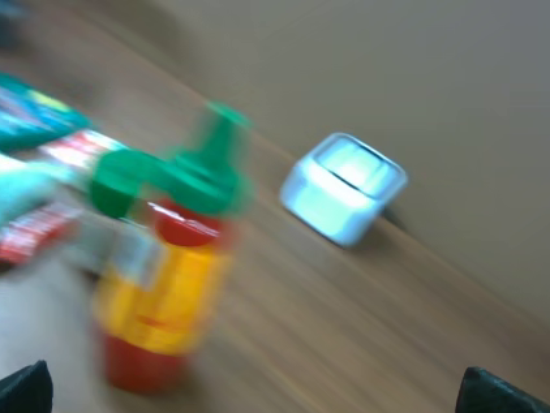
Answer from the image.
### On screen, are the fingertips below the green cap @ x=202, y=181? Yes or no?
yes

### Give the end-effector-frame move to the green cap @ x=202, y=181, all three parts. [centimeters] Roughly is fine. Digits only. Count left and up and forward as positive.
3, 1, 12

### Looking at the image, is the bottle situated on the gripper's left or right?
left

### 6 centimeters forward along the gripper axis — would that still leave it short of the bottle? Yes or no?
yes

